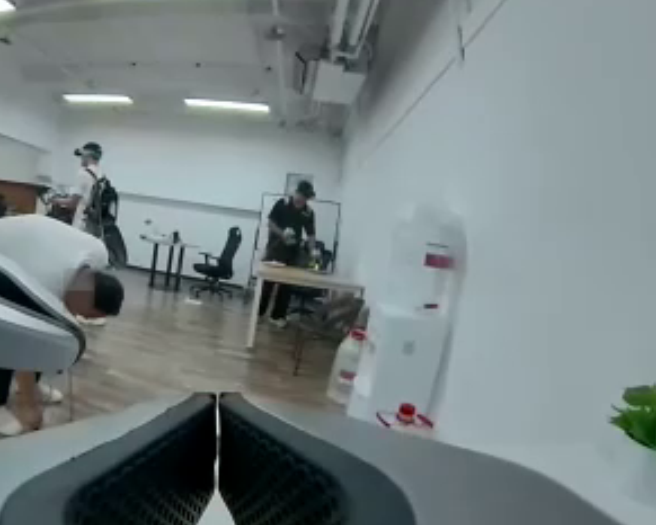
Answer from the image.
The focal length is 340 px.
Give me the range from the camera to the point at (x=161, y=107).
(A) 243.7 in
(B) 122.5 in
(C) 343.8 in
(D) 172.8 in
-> D
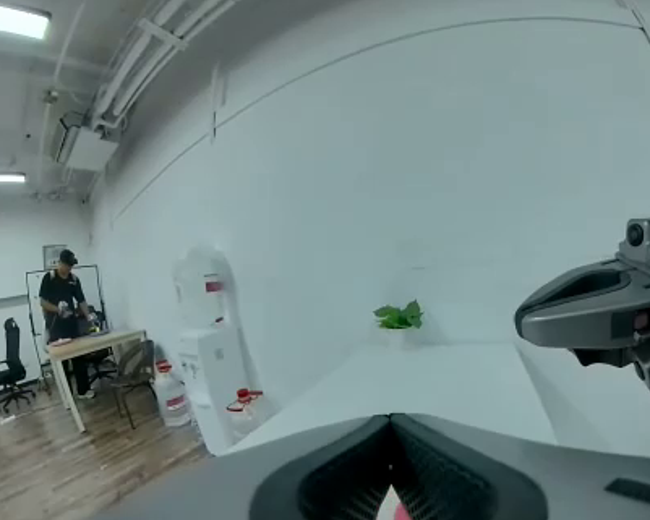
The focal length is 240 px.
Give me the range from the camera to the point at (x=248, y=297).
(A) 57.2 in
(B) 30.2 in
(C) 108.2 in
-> A
